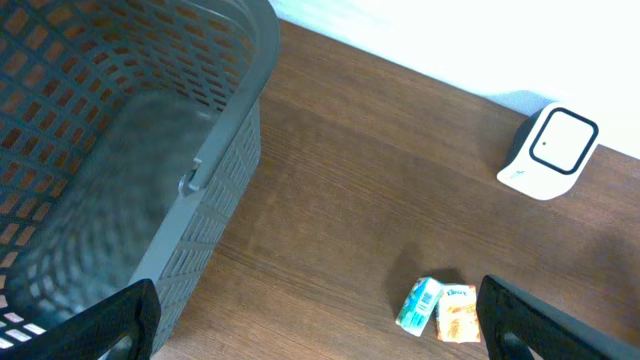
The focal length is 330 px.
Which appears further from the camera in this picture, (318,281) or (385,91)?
(385,91)

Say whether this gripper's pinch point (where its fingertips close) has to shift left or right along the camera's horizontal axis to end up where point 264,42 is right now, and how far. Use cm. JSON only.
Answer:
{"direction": "left", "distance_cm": 4.3}

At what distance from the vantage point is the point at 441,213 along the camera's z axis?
51.9cm

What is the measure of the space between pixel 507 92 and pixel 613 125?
17.0cm

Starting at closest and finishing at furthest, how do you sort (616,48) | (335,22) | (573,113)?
(616,48), (573,113), (335,22)

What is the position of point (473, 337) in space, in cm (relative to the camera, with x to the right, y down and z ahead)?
(21.1, 21.8, 44.9)

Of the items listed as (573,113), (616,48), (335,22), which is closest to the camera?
(616,48)

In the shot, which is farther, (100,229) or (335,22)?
(335,22)

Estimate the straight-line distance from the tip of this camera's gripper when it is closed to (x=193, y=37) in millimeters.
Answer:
345

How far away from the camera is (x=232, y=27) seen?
301 millimetres

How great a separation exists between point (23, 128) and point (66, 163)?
86 mm

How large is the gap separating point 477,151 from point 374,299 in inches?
11.82

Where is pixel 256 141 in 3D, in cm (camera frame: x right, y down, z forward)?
(-8.1, -4.9, 40.4)

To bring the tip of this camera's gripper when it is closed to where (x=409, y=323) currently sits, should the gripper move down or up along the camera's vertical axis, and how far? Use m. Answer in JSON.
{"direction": "down", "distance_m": 0.155}

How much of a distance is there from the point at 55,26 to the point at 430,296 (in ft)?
1.811

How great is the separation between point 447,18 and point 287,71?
0.882 ft

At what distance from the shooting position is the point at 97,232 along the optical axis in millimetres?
466

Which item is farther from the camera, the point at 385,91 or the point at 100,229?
the point at 385,91

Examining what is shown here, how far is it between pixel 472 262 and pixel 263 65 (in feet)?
1.422

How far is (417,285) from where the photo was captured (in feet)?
1.508

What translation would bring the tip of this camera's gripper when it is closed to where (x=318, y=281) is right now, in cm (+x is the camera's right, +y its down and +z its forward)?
(-0.4, 11.6, 38.9)

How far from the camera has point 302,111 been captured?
55.6cm

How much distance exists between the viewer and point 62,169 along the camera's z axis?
0.447m

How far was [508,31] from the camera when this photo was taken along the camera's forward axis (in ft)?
1.462

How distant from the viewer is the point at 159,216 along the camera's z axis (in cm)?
47.5

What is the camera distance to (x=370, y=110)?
561mm

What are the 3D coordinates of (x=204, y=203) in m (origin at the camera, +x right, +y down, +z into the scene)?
(-0.103, 0.020, 0.286)
